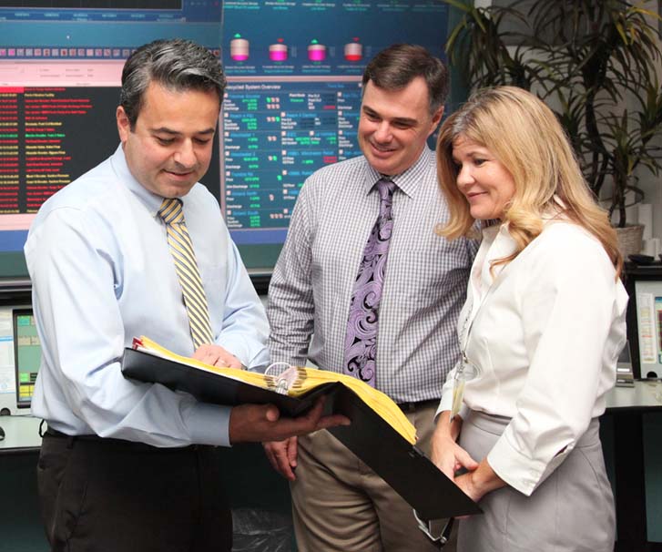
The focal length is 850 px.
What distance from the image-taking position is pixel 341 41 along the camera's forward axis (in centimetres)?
322

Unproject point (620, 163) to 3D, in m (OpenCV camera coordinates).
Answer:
(1.08, -0.42, 3.16)

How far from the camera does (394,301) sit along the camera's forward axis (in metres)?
2.21

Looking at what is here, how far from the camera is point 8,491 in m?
3.16

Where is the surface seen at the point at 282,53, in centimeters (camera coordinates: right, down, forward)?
(-18, -84, 318)

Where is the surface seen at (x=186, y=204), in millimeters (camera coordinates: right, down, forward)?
(-324, -160, 1896)

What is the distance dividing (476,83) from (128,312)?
6.80ft

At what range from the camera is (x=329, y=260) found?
2.28 metres

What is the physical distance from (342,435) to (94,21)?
2.02 metres

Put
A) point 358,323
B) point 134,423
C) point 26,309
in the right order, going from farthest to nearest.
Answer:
point 26,309
point 358,323
point 134,423

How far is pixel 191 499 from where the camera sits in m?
1.72

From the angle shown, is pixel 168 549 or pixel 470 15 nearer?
pixel 168 549

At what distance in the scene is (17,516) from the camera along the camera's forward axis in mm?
3168

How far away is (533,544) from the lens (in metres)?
1.62

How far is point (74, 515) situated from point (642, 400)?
1.93m

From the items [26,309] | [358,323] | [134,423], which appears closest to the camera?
[134,423]

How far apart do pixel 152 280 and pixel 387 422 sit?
58cm

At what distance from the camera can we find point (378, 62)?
2.23m

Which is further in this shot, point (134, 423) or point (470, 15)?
point (470, 15)

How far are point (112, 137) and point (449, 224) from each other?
156cm

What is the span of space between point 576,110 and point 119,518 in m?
2.35

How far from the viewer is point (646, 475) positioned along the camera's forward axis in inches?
139
